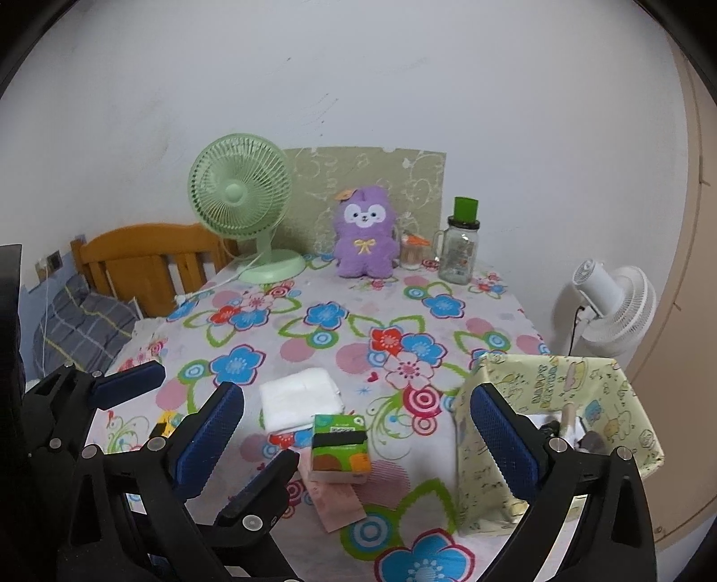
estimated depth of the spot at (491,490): 13.8 cm
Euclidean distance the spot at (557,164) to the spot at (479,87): 28.9 cm
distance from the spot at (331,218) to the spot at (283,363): 43.9 cm
